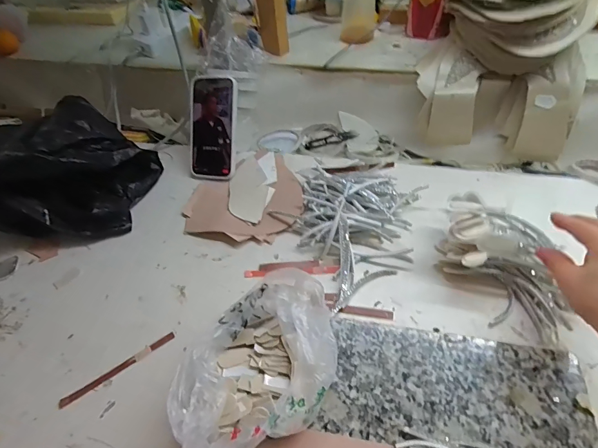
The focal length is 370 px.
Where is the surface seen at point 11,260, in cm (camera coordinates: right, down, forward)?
(-44.0, 5.6, 55.6)

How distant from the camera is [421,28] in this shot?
71.0cm

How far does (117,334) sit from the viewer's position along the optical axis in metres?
0.469

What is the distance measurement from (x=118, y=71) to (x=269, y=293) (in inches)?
26.33

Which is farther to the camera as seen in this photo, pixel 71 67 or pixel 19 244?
pixel 71 67

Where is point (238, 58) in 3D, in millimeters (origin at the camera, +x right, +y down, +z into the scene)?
(-105, -284, 629)

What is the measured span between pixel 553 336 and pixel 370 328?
0.207 meters

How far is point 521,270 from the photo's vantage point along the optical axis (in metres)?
0.458

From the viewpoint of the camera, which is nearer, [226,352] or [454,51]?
[226,352]

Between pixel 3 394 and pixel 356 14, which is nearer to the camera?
pixel 3 394

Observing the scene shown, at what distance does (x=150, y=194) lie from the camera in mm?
637

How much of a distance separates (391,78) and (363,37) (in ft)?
0.461

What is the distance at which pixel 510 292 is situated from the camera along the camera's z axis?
0.458 m

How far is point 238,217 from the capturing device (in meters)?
0.563

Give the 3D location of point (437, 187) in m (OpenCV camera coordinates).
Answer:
(0.219, -0.058, 0.588)

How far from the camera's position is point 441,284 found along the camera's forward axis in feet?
1.578

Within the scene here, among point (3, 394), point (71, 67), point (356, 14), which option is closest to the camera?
point (3, 394)

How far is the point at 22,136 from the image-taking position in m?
0.620

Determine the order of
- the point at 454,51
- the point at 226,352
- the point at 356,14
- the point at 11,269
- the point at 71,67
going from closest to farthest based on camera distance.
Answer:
1. the point at 226,352
2. the point at 11,269
3. the point at 454,51
4. the point at 356,14
5. the point at 71,67

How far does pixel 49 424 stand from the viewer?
0.403 m

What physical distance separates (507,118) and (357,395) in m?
0.517

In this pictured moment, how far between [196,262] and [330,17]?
0.649 metres

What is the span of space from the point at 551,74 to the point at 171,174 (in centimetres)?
63.0
